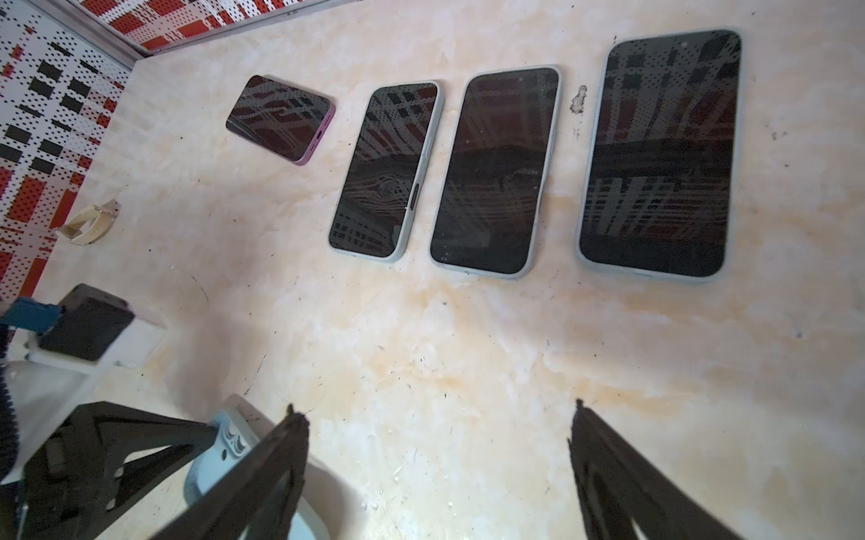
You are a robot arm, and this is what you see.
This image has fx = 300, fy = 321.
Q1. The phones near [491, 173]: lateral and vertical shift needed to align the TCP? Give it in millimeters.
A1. right 40, up 44

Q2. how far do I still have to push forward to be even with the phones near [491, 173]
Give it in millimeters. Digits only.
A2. 157

